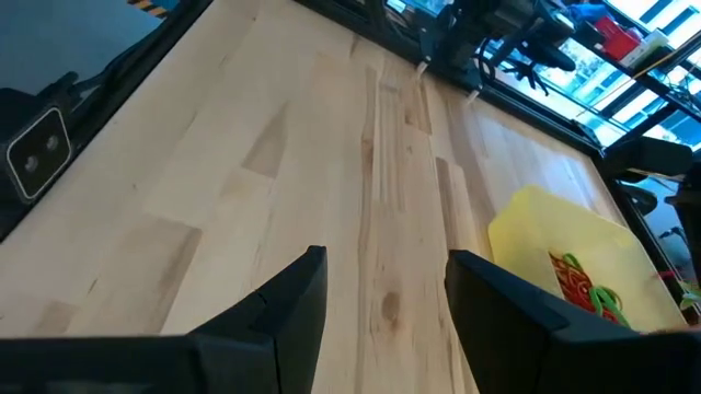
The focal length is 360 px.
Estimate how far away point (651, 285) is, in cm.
41.6
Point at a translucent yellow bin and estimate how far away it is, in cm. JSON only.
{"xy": [611, 256], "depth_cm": 45.0}
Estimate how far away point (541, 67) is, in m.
3.319
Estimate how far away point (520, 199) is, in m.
0.369
